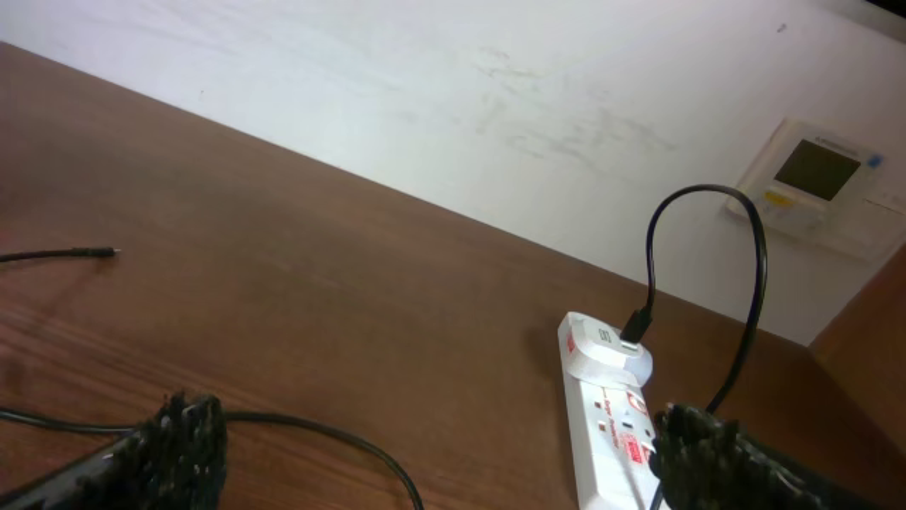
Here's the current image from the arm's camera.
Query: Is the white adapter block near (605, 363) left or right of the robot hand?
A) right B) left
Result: A) right
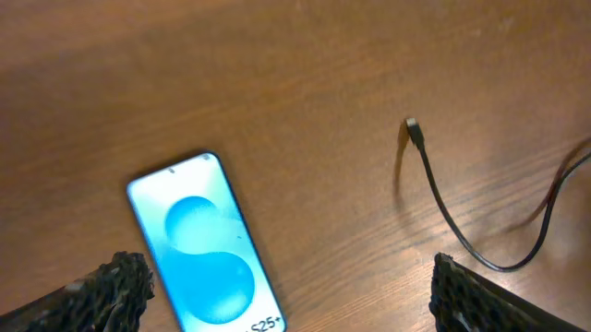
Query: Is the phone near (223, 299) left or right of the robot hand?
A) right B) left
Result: B) left
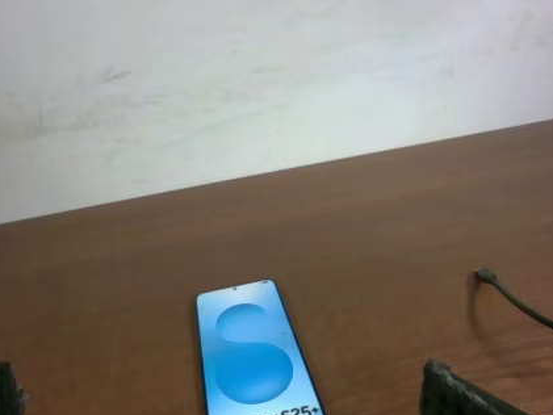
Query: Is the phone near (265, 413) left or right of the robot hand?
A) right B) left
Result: A) right
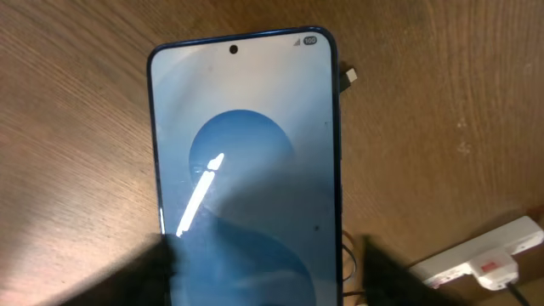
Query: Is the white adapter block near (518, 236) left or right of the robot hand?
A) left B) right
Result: B) right
